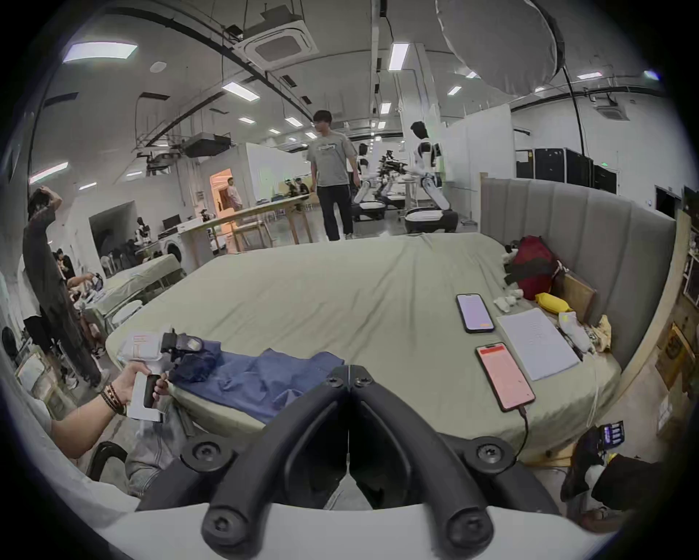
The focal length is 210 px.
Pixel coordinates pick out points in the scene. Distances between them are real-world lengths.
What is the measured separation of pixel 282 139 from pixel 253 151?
1762 millimetres

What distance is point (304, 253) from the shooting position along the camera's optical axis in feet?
3.858

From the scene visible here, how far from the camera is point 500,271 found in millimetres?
650

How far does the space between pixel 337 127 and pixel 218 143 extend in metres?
4.930

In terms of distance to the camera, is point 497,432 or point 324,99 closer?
point 497,432

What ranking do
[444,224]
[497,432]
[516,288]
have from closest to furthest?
[497,432], [516,288], [444,224]

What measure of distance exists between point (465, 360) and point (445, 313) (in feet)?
0.547

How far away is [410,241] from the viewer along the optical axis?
3.630 feet

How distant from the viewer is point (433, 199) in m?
2.431

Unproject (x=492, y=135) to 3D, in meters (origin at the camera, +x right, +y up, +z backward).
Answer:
(1.873, 1.899, -1.824)

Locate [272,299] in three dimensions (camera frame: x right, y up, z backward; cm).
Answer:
(-28.0, -7.0, -71.8)

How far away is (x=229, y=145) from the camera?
18.174 feet

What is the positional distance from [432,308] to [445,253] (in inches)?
17.64

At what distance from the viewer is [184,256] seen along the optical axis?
2.341 m

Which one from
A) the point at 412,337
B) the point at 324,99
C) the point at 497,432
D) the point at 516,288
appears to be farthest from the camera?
the point at 324,99

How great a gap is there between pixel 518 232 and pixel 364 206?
337.0 cm

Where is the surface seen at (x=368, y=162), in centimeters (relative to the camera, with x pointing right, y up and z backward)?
(34.9, 220.1, -346.9)

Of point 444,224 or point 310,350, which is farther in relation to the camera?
point 444,224

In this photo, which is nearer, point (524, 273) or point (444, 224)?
point (524, 273)

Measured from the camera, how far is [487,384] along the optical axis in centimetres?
30.3

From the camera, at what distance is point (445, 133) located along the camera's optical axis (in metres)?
2.946

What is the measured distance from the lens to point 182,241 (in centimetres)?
223.4

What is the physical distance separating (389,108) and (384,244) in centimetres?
771.0
